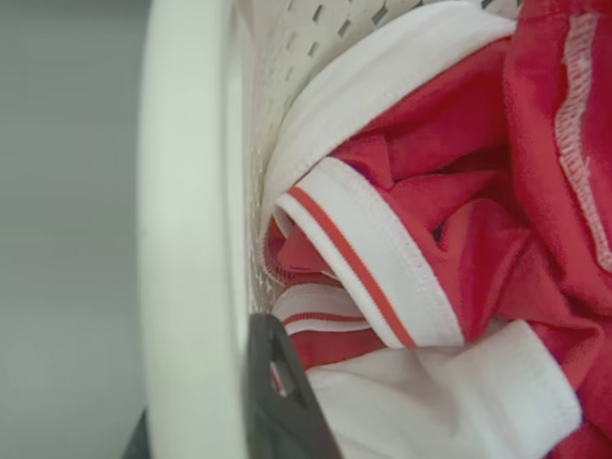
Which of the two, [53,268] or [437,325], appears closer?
[437,325]

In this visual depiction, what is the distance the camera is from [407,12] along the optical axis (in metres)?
0.17

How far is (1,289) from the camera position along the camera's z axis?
0.733 feet

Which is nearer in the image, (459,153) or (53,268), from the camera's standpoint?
(459,153)

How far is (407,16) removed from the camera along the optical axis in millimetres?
157

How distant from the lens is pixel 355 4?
0.15 m

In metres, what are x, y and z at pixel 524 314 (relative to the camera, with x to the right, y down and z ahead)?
(0.054, 0.021, 0.135)

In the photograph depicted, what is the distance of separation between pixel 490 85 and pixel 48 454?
0.716 feet

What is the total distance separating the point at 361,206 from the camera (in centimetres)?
12.9

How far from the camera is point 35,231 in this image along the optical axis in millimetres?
233

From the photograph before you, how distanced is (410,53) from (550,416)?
97 millimetres

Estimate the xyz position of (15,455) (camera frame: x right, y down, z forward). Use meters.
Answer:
(-0.129, 0.100, 0.205)

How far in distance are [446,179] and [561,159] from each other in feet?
0.09

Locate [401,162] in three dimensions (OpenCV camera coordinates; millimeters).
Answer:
(26, -18, 156)

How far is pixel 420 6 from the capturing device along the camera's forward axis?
6.51 inches

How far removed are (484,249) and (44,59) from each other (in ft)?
0.74

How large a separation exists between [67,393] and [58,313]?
0.04 metres

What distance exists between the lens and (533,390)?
12.3cm

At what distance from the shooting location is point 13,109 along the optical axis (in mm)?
245

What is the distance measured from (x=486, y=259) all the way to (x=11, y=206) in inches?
8.19
